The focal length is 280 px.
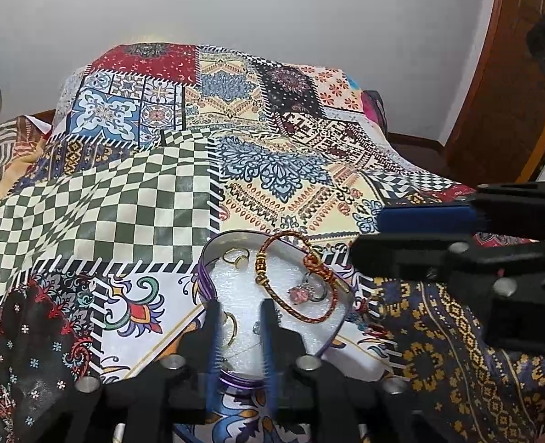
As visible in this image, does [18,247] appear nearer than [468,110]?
Yes

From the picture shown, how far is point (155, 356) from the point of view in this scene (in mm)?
143

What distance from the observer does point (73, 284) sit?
0.15 m

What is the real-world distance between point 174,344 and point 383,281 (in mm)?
170

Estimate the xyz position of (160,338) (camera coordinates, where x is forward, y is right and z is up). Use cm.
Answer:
(15.2, -6.7, -7.1)

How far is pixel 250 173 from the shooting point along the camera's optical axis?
244 mm

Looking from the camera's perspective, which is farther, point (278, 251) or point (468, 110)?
point (468, 110)

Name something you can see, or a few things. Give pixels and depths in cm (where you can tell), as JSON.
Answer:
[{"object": "heart-shaped tray", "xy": [205, 269], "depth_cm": 16.6}, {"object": "wooden door", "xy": [513, 79]}, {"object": "hoop", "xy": [230, 326]}, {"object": "patchwork bedspread", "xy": [160, 199], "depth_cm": 20.7}, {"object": "red-and-gold braided bracelet", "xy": [289, 306]}]

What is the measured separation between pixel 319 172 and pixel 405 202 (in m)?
0.10

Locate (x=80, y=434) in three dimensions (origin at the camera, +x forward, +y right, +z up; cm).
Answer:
(3.9, -4.3, -4.9)

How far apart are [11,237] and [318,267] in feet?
0.93

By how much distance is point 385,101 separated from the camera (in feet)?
5.39

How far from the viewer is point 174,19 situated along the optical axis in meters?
1.00

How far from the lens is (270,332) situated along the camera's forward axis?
98 mm

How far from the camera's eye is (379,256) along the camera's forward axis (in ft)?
0.35

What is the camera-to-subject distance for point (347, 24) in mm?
1217

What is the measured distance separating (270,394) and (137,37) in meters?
1.44

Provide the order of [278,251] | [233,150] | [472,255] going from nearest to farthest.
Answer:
1. [472,255]
2. [278,251]
3. [233,150]
